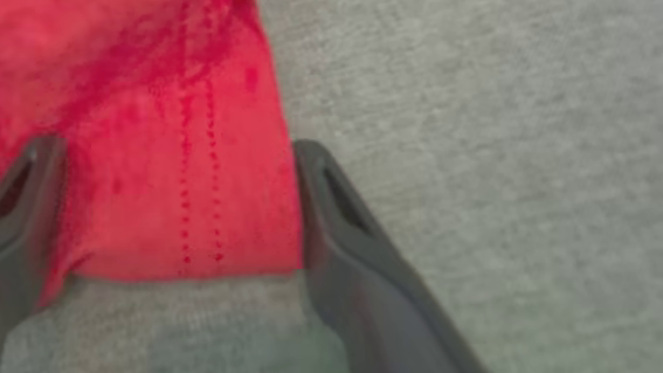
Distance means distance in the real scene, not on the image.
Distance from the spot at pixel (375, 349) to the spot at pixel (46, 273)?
0.052 meters

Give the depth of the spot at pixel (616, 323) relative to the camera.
0.103 meters

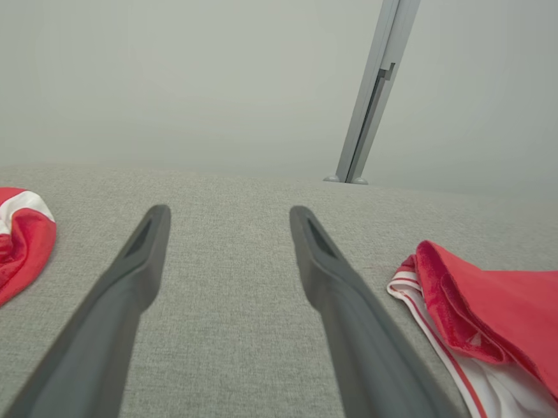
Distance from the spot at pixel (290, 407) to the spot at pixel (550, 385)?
0.139 meters

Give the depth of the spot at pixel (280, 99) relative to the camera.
0.662 meters

